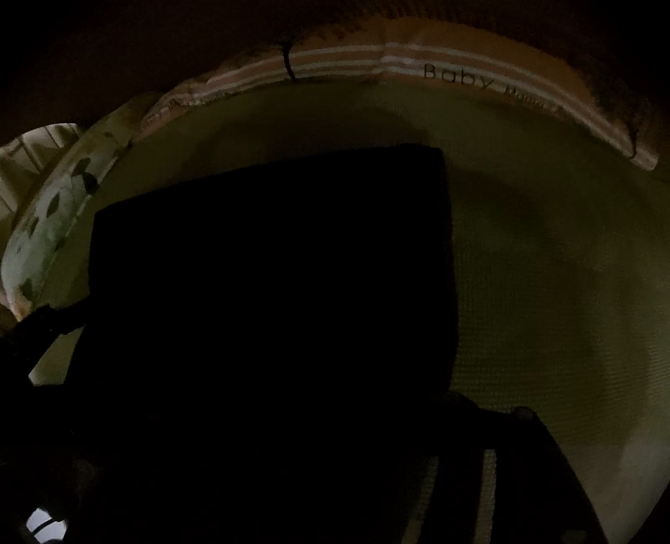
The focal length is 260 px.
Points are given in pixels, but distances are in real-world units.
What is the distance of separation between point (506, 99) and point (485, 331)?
345 millimetres

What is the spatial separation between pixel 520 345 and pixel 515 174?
0.549ft

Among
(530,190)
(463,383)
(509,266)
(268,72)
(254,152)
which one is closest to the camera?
(463,383)

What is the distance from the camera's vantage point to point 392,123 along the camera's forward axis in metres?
0.23

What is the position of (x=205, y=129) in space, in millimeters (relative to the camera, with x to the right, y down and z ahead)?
(-190, -238, 302)

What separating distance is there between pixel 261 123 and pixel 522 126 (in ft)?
1.14

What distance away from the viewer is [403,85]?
268 mm

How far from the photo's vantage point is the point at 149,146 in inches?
13.30

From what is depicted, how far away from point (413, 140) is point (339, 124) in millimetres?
86

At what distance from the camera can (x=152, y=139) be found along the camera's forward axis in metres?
0.36

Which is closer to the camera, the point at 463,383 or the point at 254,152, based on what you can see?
the point at 463,383

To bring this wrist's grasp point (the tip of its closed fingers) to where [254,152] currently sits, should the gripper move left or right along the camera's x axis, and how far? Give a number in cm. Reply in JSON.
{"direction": "left", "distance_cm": 8.5}

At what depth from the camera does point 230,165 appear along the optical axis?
23.8cm

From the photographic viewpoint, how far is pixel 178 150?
0.29 metres

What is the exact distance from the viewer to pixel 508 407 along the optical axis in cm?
10.8

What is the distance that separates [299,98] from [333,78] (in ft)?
0.21

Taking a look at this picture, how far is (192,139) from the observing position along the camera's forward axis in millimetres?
294

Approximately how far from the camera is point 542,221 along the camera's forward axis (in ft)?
0.52

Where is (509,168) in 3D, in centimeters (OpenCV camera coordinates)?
(17.3, -11.6, 18.7)

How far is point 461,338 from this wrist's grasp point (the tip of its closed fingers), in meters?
0.07

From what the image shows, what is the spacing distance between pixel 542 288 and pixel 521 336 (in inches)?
1.66

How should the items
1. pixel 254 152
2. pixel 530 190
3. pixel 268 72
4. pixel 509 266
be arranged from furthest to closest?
pixel 268 72 > pixel 254 152 > pixel 530 190 > pixel 509 266

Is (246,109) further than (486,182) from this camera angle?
Yes

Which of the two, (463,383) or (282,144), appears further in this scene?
(282,144)

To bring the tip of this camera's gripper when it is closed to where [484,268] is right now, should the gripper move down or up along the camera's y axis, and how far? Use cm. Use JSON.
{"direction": "up", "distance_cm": 4.9}

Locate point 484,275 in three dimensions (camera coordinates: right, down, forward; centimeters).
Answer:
(9.8, -0.7, 14.5)

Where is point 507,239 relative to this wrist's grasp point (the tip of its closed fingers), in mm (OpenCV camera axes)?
(127, -71, 25)
